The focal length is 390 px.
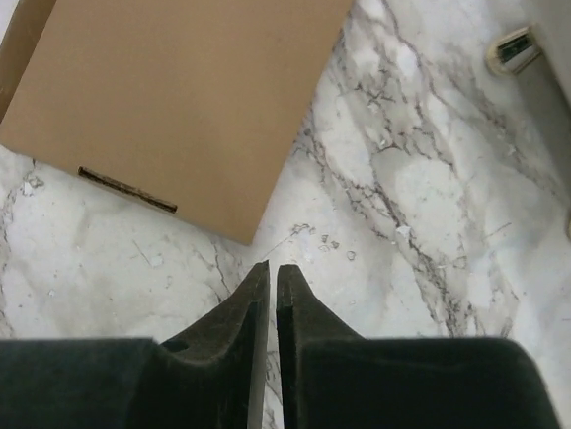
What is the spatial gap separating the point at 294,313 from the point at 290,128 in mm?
126

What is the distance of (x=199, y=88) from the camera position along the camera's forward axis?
0.194 metres

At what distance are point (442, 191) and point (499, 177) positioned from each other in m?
0.041

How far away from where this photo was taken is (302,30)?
0.202 m

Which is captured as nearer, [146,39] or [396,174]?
[146,39]

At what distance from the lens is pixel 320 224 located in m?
0.234

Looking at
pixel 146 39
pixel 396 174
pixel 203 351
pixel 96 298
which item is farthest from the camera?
pixel 396 174

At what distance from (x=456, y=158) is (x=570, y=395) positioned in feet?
0.588

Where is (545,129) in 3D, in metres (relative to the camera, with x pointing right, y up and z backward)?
(0.173, 0.056, -0.254)

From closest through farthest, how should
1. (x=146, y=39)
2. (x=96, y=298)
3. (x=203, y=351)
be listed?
(x=203, y=351), (x=146, y=39), (x=96, y=298)

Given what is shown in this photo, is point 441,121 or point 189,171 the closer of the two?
point 189,171

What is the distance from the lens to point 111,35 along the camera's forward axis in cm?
18.9

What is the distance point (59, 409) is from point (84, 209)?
0.689 ft

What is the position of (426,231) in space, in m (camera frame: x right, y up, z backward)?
(0.089, -0.011, -0.243)

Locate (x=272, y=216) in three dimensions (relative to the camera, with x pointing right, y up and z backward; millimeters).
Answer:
(-8, -2, -230)

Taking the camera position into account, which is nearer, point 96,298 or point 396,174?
point 96,298

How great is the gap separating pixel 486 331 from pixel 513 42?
7.08 inches

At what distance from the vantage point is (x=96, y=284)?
0.218 meters

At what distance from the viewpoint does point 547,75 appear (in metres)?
0.255

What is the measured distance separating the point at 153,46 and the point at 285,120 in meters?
0.073

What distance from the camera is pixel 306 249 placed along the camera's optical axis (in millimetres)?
233

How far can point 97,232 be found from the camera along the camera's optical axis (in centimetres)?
21.8

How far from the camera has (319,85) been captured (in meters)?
0.235
